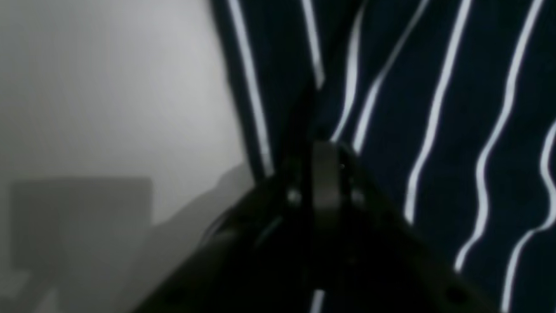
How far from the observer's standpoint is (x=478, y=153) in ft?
0.423

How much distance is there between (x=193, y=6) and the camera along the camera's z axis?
0.131 m

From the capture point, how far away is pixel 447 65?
0.417ft

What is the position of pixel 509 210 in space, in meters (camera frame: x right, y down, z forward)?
(0.096, 0.022, 0.131)

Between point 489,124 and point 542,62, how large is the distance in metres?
0.042

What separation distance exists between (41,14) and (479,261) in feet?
0.621

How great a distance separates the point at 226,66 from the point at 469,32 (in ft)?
0.307

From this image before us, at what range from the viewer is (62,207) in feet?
0.435

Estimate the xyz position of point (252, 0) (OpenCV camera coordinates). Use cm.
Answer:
(-0.8, -5.6, 13.0)

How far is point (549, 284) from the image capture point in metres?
0.136

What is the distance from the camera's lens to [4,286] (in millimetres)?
134

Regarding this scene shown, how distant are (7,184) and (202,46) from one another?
0.086m

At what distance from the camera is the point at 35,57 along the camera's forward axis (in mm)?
133

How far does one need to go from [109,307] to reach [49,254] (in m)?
0.029

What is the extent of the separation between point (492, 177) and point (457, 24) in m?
0.061

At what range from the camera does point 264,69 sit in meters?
0.131

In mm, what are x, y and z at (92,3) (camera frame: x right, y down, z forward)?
(-64, -53, 133)

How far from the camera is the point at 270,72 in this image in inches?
5.13
